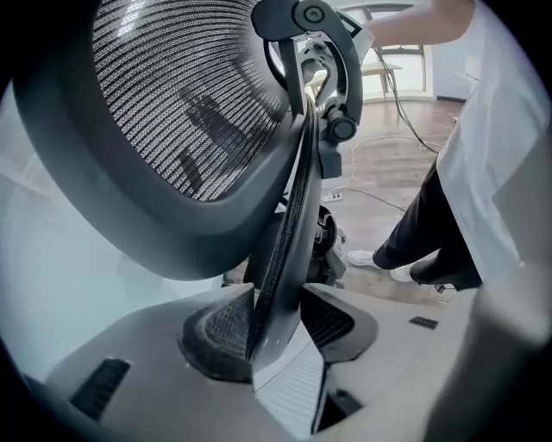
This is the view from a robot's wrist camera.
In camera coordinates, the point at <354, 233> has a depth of 110.8 centimetres.
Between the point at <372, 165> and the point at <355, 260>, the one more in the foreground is the point at <355, 260>.
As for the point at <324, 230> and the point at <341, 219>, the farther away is the point at <341, 219>.
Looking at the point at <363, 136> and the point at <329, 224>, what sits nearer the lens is the point at <329, 224>.
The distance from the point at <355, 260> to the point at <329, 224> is 80.3 centimetres.
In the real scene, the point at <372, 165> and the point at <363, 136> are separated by 66.1 centimetres, point to point.
